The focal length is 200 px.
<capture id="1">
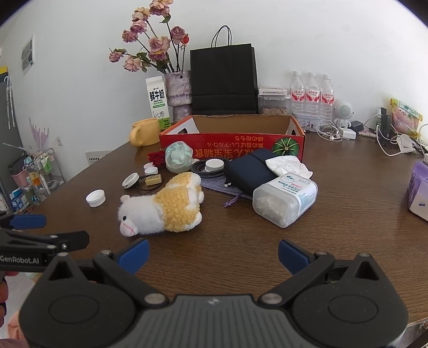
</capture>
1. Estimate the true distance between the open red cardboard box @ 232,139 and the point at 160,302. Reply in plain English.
The straight-line distance between the open red cardboard box @ 232,139 and the point at 160,302 is 390 mm.
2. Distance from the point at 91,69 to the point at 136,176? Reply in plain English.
distance from the point at 136,176 to the point at 91,69 is roughly 1081 mm
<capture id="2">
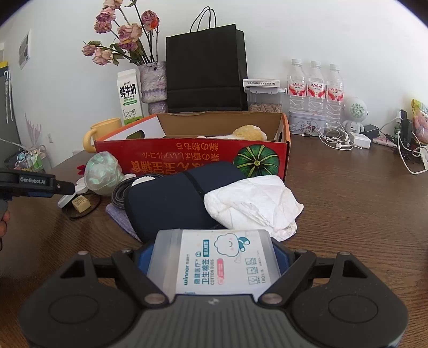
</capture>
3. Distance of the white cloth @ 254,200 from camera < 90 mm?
no
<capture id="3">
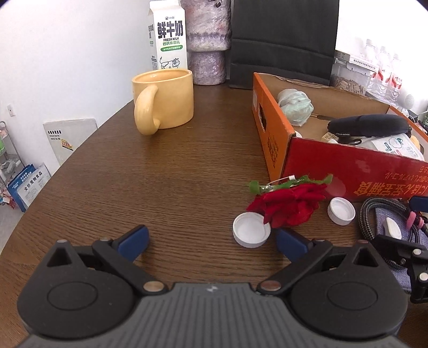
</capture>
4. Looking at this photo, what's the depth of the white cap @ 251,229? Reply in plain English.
Along the camera's viewing axis, the white cap @ 251,229 is 149 mm out.
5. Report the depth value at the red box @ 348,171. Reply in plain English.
From where the picture was taken, the red box @ 348,171 is about 150 mm away.
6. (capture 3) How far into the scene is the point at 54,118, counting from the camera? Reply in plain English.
The camera's distance to the point at 54,118 comes out to 727 mm.
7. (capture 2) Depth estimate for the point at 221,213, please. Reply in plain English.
The point at 221,213 sits 178 mm from the camera.
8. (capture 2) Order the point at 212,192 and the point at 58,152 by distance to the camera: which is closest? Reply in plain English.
From the camera's viewpoint, the closer of the point at 212,192 and the point at 58,152 is the point at 212,192.
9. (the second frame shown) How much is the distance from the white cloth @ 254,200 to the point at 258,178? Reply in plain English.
The direct distance between the white cloth @ 254,200 and the point at 258,178 works out to 42 mm.
